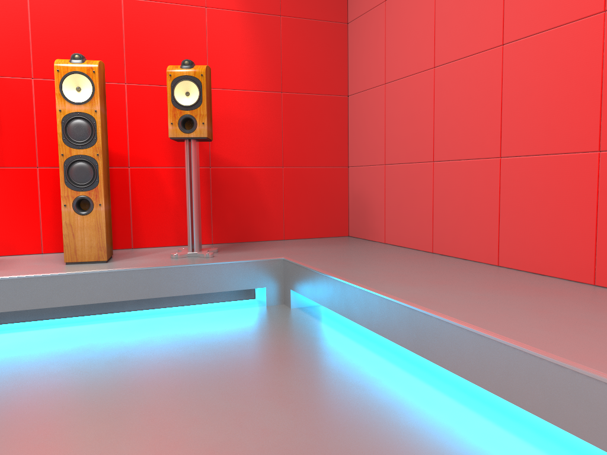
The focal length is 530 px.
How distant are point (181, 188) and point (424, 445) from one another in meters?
2.43

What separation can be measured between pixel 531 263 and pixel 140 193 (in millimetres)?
2243

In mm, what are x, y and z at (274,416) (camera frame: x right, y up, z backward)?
(-80, -529, -1469)

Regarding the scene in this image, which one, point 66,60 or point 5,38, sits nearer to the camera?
point 66,60

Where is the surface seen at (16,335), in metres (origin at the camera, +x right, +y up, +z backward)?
(-1.25, -0.47, -2.30)

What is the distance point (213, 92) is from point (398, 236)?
1.49m

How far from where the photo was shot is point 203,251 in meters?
2.92

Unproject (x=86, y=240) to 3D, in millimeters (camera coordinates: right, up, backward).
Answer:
(-1092, -67, -2650)

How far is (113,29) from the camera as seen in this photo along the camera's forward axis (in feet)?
10.2

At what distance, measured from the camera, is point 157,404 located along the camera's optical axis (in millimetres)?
1562

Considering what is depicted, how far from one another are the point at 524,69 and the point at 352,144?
1.58 metres

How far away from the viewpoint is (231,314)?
102 inches

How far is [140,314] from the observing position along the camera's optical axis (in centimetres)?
263

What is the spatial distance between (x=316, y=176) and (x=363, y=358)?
6.34ft

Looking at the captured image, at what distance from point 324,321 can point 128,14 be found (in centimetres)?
217

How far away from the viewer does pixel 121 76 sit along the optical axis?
315 cm

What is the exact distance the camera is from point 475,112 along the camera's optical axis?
2530mm

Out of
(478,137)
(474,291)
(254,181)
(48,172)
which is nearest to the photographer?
(474,291)

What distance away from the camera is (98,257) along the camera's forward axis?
2670mm

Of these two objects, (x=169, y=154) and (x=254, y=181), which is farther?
(x=254, y=181)

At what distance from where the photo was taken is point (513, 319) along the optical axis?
152cm

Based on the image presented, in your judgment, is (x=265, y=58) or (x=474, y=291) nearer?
(x=474, y=291)

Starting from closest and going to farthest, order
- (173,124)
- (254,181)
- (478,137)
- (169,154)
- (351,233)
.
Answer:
1. (478,137)
2. (173,124)
3. (169,154)
4. (254,181)
5. (351,233)
